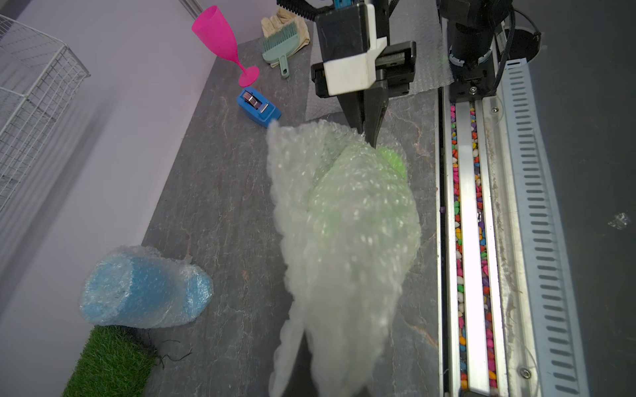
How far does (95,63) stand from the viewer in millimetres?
538

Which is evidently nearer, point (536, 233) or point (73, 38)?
point (536, 233)

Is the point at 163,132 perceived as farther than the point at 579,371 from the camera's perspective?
Yes

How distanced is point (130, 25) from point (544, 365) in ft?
3.409

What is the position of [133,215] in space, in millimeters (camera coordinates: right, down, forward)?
(-509, 51, 606)

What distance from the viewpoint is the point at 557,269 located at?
0.278 m

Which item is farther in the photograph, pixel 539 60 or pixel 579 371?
pixel 539 60

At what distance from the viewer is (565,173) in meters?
0.309

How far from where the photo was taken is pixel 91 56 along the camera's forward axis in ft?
1.740

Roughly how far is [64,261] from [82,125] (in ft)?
0.960

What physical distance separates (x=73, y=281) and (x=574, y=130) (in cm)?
98.9

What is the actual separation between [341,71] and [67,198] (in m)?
0.686

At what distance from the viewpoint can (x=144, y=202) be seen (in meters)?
0.629

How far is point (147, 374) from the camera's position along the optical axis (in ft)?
1.435

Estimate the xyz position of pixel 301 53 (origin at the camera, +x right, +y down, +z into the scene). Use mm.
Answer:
(-53, -372, 622)

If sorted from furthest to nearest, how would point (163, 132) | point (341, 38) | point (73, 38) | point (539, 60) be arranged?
point (163, 132) → point (73, 38) → point (539, 60) → point (341, 38)

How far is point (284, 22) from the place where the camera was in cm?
70.2

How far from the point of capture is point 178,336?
44.8cm

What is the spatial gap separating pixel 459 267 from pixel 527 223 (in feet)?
0.345

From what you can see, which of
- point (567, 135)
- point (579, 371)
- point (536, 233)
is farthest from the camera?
point (567, 135)

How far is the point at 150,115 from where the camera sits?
0.640m

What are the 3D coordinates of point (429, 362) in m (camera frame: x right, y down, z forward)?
(0.143, 0.205, 0.293)

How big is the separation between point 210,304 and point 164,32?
747 millimetres
